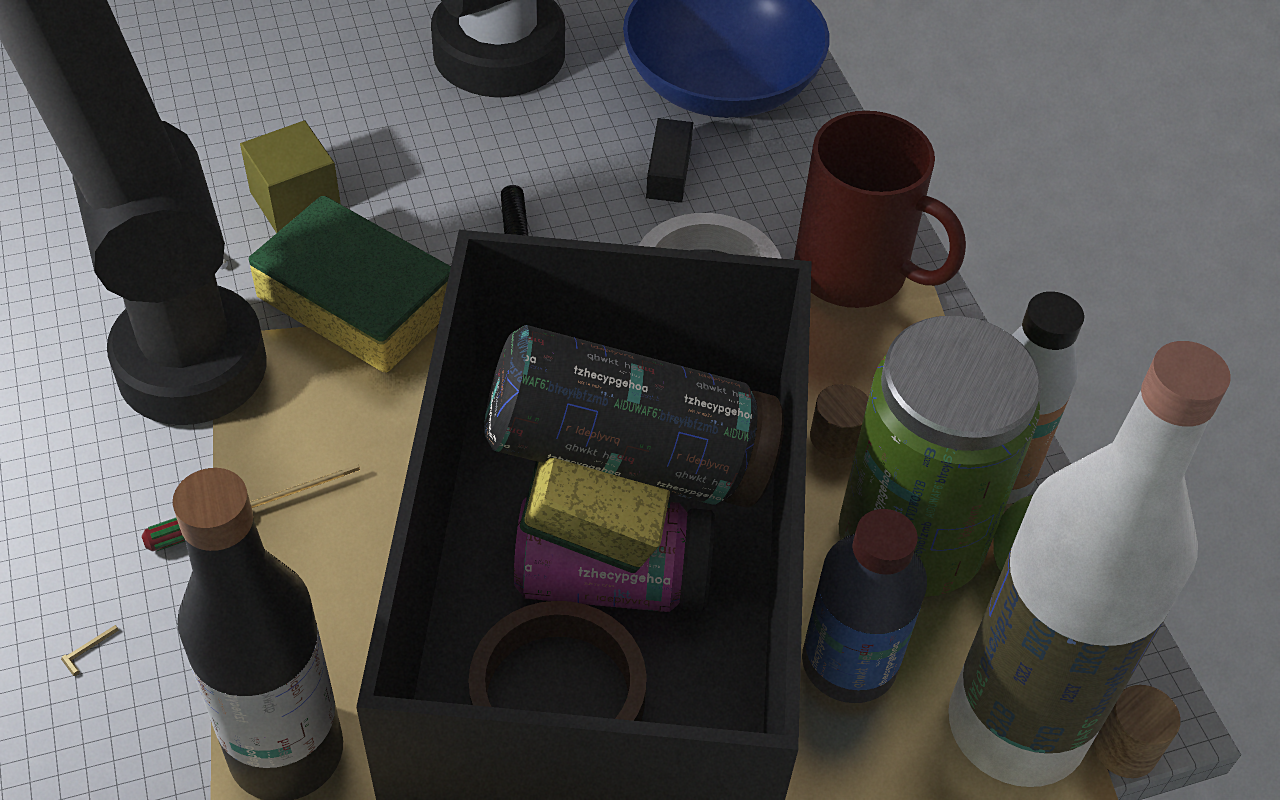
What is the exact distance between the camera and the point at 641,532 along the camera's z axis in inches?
32.61

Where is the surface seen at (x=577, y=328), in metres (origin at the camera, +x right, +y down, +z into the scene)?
(-0.037, -0.043, 0.959)

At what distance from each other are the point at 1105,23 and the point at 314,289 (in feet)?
6.119

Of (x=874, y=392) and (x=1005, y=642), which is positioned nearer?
(x=1005, y=642)

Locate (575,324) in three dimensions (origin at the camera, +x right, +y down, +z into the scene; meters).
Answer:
(-0.038, -0.045, 0.957)

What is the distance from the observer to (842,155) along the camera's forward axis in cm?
103.5

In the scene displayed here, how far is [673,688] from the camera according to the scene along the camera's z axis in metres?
0.868

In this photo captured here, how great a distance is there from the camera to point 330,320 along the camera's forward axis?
3.251ft

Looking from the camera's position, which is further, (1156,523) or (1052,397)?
(1052,397)

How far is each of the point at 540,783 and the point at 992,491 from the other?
275 mm

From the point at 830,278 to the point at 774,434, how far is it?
217 millimetres

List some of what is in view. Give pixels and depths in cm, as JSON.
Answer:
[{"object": "hex key", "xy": [84, 648], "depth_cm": 87.1}, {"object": "bowl", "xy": [726, 52], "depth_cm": 119.5}]

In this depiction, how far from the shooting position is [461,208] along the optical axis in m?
1.091

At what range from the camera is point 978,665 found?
0.807 metres

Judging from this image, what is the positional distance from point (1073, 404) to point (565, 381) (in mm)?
1364

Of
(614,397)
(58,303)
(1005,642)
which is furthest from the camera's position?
(58,303)

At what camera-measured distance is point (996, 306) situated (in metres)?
2.144

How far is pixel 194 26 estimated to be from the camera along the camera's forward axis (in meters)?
1.196
